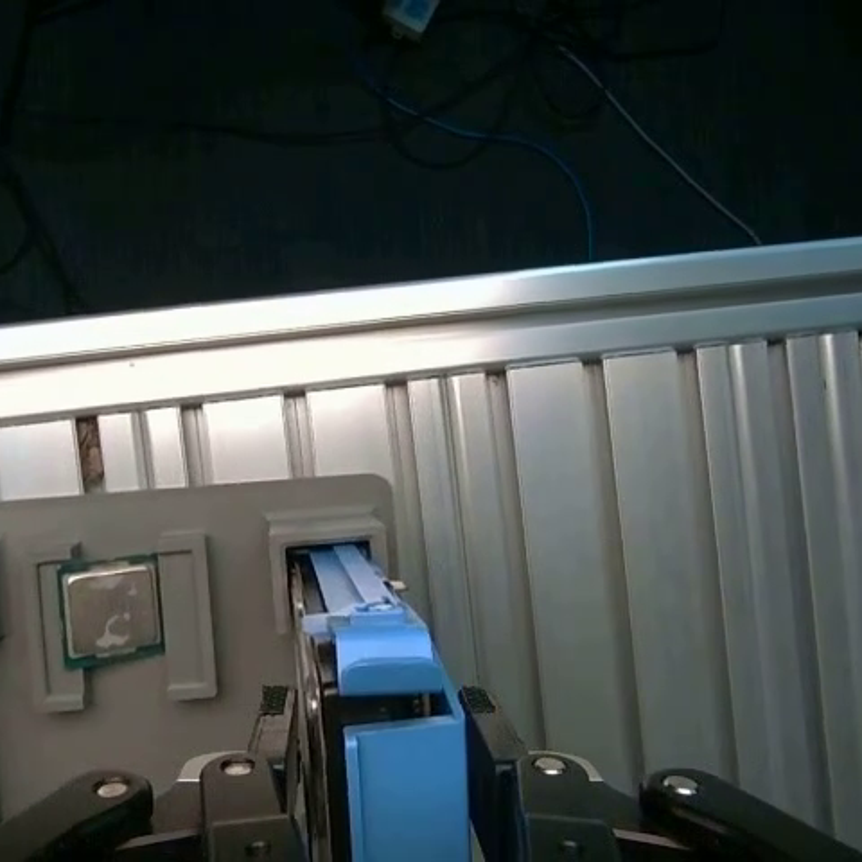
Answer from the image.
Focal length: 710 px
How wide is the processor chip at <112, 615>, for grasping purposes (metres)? Roughly 0.033 m.
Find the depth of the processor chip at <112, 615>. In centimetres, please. Roughly 25.5 cm.
